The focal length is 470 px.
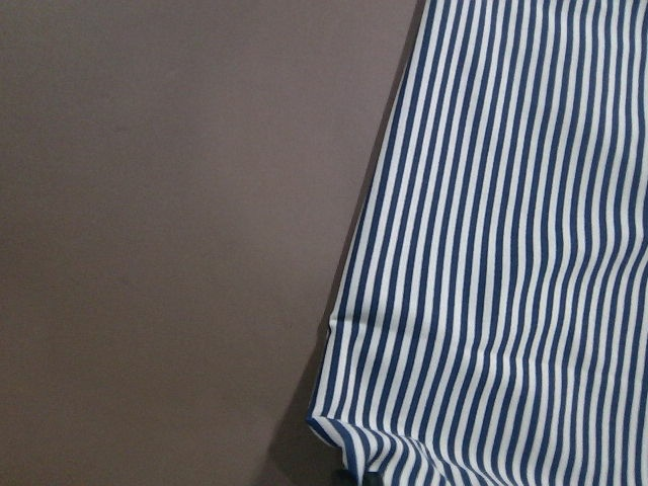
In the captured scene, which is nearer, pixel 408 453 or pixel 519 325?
pixel 408 453

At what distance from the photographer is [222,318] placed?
0.199m

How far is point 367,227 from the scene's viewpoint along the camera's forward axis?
8.03 inches

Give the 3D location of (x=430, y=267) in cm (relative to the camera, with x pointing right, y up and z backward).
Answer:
(4.6, -0.9, -20.2)

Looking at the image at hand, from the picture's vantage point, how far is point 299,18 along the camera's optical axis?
0.706 ft

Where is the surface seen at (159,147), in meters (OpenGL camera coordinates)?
(-0.072, 0.043, -0.205)

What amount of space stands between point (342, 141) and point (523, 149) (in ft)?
0.270

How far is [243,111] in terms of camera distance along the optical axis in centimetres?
20.9

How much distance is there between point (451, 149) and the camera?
211 mm

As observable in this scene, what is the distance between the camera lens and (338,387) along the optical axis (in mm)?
192

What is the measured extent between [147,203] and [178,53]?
2.72 inches

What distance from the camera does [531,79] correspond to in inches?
8.52

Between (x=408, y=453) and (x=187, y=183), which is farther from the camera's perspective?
(x=187, y=183)

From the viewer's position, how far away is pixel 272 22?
21.4 cm

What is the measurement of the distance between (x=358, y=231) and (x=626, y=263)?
0.120m

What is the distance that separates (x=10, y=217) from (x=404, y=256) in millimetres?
168

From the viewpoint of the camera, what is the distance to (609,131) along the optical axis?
21.5 cm

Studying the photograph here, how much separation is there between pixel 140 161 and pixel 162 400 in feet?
0.334

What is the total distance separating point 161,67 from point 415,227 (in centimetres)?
13.3

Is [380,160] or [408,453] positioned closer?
[408,453]

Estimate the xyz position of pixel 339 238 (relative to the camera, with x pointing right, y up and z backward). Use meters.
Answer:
(0.007, 0.003, -0.206)
